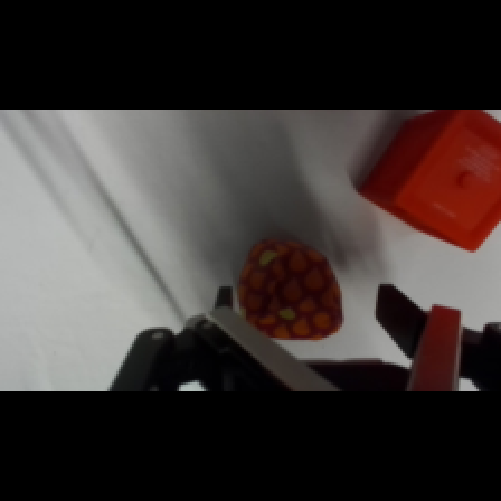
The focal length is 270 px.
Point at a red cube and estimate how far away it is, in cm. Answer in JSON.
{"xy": [441, 180], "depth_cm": 13.9}
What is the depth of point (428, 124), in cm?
14.9
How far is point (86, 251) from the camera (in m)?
0.199
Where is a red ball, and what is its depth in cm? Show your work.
Location: (289, 291)
Opposite edges: (289, 242), (289, 338)
Size in pixels = 338 - 242 = 96 px
Real size ≈ 6.1 cm
Depth = focal length · real size / size in pixels = 270 · 6.1 / 96 = 17.2 cm
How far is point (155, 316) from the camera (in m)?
0.214
